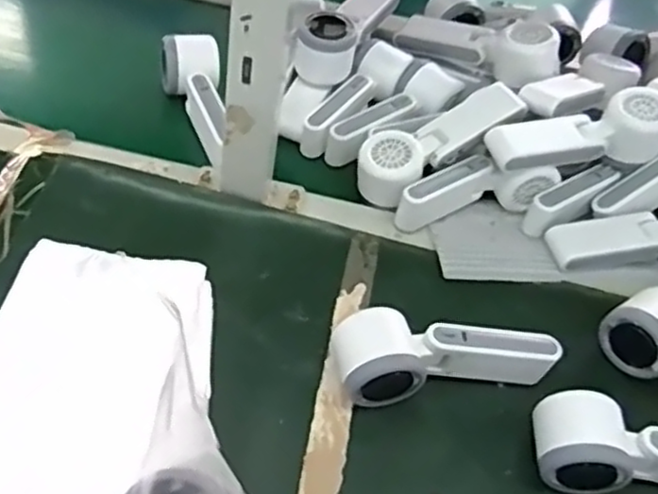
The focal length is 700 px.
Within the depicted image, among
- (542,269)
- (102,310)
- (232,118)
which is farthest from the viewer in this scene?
(542,269)

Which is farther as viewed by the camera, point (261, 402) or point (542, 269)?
point (542, 269)

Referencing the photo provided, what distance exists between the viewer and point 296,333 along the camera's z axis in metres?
0.550

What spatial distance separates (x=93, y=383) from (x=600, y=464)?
0.339m

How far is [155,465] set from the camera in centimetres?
30.9

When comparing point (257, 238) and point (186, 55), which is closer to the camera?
point (257, 238)

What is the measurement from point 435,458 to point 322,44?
0.403 m

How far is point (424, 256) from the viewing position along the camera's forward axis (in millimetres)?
624

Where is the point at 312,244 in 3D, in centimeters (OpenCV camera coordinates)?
(-1.5, -0.2, 60.6)

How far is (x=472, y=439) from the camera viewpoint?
524mm

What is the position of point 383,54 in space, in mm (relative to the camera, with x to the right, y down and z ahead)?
(55, -198, 739)

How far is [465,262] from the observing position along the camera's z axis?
0.629 meters

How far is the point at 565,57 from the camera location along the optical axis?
84.2cm

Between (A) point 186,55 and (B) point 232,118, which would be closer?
(B) point 232,118

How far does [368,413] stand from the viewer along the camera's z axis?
51.7cm

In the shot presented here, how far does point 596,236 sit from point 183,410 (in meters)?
0.452

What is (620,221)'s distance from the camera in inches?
25.80

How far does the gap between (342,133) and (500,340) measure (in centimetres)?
25.7

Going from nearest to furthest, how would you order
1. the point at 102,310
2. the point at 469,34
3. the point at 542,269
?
the point at 102,310 → the point at 542,269 → the point at 469,34

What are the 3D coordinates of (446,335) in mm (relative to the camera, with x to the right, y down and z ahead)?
(84, 65, 518)

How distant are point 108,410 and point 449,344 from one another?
0.245m

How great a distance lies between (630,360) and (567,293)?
0.082 m

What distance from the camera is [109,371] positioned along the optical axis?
462 millimetres
